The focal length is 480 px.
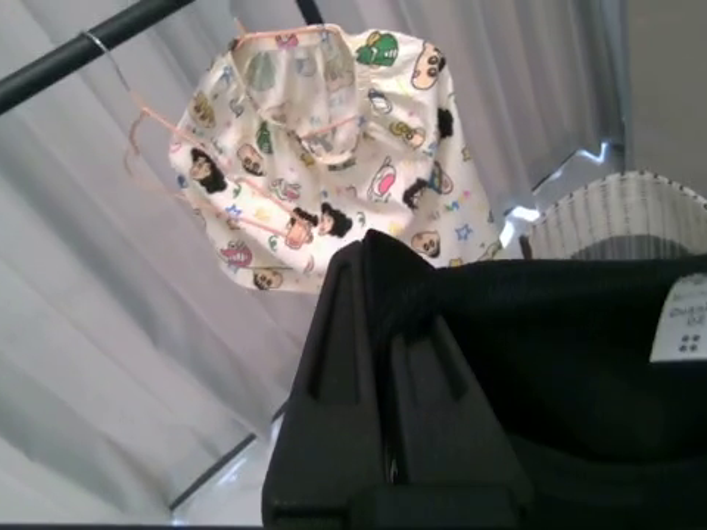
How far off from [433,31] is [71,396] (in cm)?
143.9

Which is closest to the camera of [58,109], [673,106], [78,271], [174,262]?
[58,109]

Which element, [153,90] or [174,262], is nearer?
[153,90]

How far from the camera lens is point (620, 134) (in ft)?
5.959

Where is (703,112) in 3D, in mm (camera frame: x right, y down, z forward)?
(963, -421, 1366)

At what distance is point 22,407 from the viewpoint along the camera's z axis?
1.134 meters

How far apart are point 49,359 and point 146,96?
702mm

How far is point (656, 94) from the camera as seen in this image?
1435mm

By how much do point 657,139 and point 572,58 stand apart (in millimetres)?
478

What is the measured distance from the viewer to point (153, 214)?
1193 mm

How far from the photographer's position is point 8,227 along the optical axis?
1.017m

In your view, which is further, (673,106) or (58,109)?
(673,106)

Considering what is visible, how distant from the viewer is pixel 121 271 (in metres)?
1.187

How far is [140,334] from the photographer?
1.257m

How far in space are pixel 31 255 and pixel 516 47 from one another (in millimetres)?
1596

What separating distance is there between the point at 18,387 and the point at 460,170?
3.879 ft

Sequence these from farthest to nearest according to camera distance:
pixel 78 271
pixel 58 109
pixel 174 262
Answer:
1. pixel 174 262
2. pixel 78 271
3. pixel 58 109

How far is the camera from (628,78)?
1.465m

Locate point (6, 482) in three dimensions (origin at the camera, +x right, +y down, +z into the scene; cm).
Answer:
(-89.5, 56.1, 116.1)

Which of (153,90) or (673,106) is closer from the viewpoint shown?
(153,90)

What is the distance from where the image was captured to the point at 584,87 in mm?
1841

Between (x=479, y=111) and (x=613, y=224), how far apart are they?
2.185 ft

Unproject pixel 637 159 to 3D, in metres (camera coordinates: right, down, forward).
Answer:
(0.911, -0.340, 1.586)
